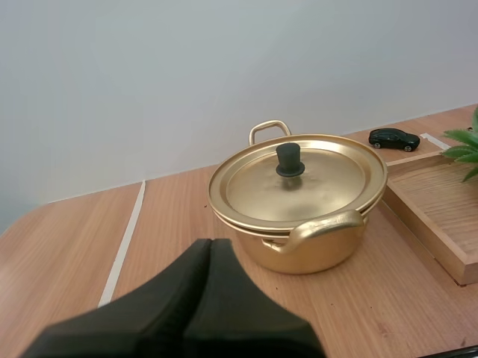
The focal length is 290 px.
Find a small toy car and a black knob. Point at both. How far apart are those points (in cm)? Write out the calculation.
Small toy car: pixel (393, 138), depth ~ 41.9 cm
Black knob: pixel (289, 159), depth ~ 27.0 cm
Offset across the image ~ 17.9 cm
Depth offset = 41.9 - 27.0 = 14.9 cm
Distance = sqrt(offset across the image**2 + depth offset**2) = sqrt(17.9**2 + 14.9**2) = 23.3 cm
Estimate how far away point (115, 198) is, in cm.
47.5
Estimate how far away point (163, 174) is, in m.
0.504
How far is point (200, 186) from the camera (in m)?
0.452
